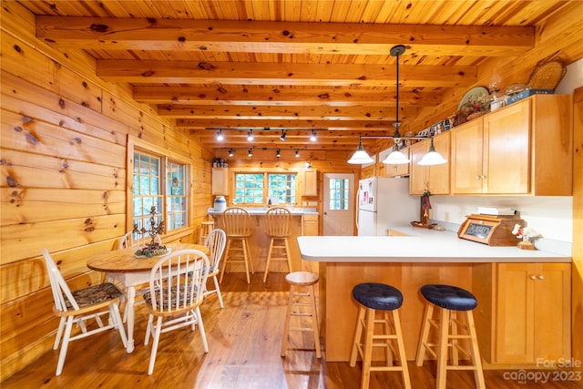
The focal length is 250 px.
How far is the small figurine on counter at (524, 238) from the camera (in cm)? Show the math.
Endpoints: (514, 226), (541, 237)
Real size ≈ 22.1 cm
Apparent size = √((541 − 514)² + (237 − 226)²) = 29 px
Distance = focal length × real size ÷ apparent size = 250 × 22.1 ÷ 29 = 190.5 cm
